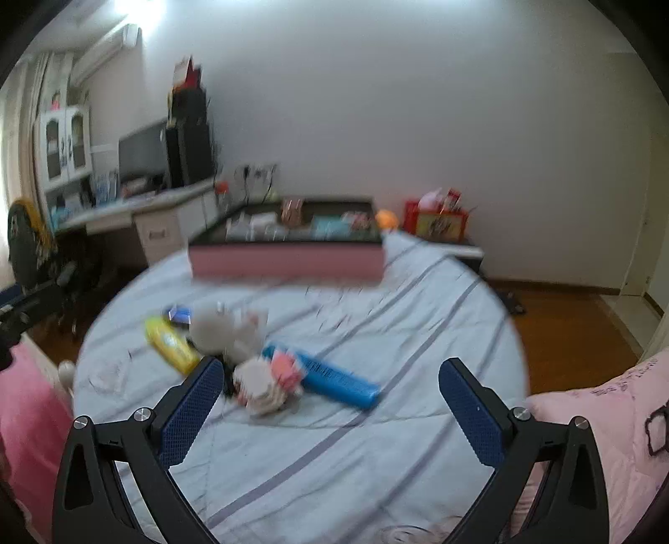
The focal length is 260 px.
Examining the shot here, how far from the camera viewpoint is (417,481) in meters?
0.118

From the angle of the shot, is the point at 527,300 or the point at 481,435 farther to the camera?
the point at 527,300

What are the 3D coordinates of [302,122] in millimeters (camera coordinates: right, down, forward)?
(-147, -906, 1216)

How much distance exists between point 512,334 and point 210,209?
1.460 meters

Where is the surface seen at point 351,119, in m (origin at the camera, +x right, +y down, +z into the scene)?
(0.118, -0.905, 1.187)

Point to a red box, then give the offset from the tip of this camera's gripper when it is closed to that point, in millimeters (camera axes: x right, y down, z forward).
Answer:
(438, 221), offset (569, -375, 1099)

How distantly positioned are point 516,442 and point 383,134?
1.479m

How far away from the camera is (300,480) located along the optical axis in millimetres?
124

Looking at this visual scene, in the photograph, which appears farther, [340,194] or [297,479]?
[340,194]

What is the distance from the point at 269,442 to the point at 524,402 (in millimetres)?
206

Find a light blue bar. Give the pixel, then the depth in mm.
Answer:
[338, 378], 187 mm

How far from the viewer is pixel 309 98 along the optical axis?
1138mm

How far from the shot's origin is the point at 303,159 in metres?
1.331

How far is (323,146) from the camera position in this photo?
128.2cm

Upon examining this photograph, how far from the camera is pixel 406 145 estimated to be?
1231mm

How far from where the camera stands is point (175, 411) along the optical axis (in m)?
0.066

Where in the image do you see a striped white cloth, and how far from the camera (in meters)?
(376, 440), 0.149 meters

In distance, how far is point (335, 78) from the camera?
1063mm

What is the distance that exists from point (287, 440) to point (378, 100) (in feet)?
4.911

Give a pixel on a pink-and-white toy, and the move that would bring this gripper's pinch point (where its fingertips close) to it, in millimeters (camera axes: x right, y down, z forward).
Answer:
(267, 378), offset (-44, 28, 41)

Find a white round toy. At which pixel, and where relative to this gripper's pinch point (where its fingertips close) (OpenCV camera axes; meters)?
[213,328], offset (-0.094, -0.003, 0.062)

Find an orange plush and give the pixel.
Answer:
(384, 218)

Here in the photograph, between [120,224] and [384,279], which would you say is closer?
[384,279]
